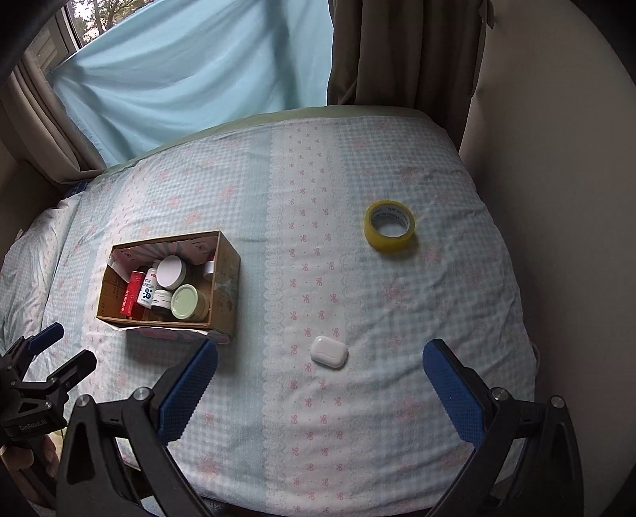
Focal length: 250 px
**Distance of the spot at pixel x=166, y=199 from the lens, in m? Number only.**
0.57

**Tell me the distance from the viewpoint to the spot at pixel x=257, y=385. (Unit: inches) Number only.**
15

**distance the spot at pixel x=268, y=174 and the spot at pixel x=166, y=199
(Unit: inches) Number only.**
12

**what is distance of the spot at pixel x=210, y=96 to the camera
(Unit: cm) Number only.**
73

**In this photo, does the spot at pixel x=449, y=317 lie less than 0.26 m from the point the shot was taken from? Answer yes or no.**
no

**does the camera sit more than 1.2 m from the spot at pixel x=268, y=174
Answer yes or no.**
no

